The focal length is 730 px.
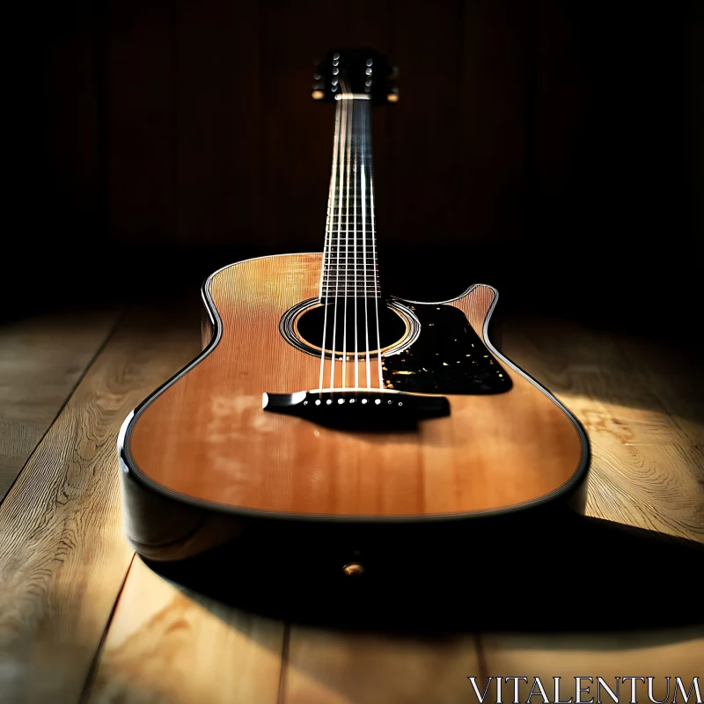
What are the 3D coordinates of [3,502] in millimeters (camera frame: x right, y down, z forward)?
(-432, 188, 903)

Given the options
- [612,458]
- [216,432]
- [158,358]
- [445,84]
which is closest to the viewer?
[216,432]

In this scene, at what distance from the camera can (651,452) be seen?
1048mm

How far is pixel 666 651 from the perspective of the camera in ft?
2.22

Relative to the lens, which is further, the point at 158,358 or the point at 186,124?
the point at 186,124

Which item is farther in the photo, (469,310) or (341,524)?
(469,310)

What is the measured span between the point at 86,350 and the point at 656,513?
1045 millimetres

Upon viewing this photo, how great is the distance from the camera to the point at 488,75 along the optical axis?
1956 millimetres

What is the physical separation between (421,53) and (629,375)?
1091 millimetres

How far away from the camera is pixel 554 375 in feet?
4.35

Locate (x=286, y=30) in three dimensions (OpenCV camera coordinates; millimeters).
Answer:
(-174, -855, 1932)

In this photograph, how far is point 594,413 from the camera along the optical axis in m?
1.18

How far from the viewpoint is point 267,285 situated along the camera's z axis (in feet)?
3.59

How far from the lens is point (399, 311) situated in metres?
1.03

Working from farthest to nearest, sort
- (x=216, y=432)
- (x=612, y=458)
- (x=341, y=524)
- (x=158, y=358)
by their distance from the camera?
1. (x=158, y=358)
2. (x=612, y=458)
3. (x=216, y=432)
4. (x=341, y=524)

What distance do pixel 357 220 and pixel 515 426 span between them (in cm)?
64

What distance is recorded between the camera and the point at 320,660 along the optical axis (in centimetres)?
66

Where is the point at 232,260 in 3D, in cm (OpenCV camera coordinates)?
(-33, -25, 199)

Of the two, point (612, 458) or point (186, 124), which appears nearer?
point (612, 458)

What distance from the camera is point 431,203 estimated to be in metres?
2.03

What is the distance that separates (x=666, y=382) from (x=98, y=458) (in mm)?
962

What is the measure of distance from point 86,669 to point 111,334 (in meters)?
0.93

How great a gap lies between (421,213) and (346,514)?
5.04 ft
